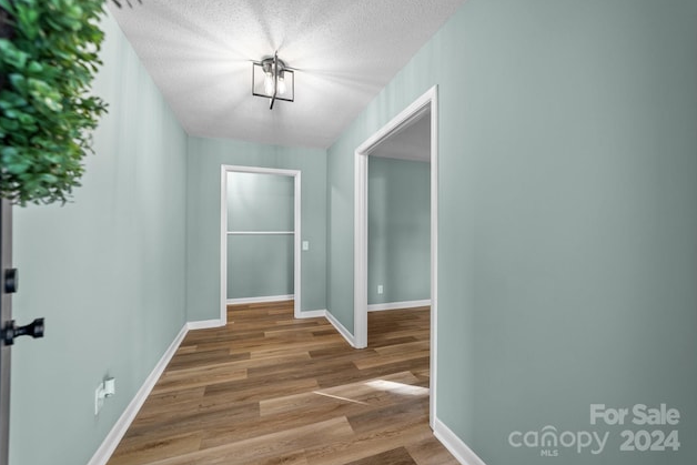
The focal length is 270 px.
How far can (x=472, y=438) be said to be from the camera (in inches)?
53.1

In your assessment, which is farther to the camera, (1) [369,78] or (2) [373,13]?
(1) [369,78]

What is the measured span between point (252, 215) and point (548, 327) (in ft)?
14.7

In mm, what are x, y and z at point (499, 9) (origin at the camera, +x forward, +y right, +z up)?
(1212, 679, 1000)

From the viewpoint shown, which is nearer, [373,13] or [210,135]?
[373,13]

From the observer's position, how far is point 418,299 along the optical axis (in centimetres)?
441

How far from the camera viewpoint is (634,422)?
0.79 metres

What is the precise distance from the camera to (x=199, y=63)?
190cm

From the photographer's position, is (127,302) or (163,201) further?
(163,201)

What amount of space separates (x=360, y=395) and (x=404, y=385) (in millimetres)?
383

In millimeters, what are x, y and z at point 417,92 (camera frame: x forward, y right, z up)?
(1802, 461, 931)

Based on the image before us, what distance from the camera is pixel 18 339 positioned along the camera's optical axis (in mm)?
893

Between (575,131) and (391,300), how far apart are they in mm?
3628

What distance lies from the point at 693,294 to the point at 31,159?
4.89 feet

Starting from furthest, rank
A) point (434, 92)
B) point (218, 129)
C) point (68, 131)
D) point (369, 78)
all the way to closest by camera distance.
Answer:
point (218, 129)
point (369, 78)
point (434, 92)
point (68, 131)

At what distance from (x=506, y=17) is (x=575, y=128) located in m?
0.65

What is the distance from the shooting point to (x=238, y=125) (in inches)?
118

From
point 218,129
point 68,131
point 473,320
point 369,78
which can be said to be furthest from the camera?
point 218,129

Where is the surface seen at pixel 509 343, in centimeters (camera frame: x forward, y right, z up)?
(116, 69, -48)

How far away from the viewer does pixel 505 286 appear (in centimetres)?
117

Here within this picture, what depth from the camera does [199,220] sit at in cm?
337

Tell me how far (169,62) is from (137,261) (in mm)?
1386

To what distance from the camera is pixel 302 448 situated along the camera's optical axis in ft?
4.86
